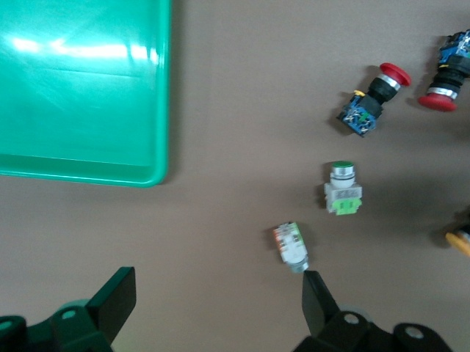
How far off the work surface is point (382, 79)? 0.026 m
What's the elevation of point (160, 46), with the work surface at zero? 0.028 m
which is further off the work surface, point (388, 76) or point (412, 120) point (388, 76)
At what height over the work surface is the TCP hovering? 0.214 m
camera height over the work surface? 0.351 m
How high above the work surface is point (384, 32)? 0.000 m
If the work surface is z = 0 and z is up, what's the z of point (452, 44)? 0.016 m
